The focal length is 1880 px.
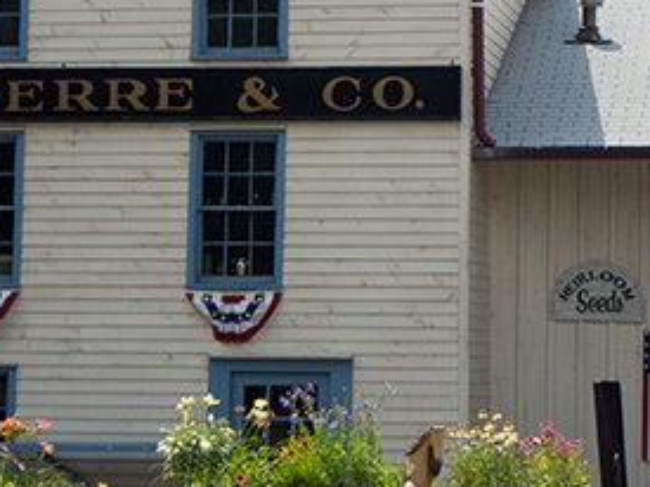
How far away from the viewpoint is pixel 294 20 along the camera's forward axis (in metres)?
17.1

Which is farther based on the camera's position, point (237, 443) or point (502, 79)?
point (502, 79)

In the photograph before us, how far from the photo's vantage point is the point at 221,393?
55.6 ft

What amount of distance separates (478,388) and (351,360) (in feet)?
4.23

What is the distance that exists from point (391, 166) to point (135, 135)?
93.5 inches

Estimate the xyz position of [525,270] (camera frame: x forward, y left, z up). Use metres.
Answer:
(17.73, -1.90, -0.26)

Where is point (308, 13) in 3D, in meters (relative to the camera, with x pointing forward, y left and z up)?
(17.06, 0.15, 2.09)

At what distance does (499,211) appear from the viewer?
17.8 m

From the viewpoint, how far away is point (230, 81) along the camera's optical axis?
17.1 metres

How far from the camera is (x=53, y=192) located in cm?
1733

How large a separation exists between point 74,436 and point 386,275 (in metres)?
3.18

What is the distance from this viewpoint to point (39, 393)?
17.2 meters

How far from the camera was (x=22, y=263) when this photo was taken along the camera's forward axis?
1732 centimetres

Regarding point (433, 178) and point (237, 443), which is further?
point (433, 178)

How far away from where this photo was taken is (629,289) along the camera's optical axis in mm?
17537

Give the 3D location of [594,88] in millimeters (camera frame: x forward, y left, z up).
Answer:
(18052, -2598, 1494)

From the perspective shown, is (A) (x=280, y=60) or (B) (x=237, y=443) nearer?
(B) (x=237, y=443)

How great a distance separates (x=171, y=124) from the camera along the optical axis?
17.2 metres

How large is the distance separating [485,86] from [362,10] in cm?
164

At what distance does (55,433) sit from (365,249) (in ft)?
10.8

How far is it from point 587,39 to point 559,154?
106 inches
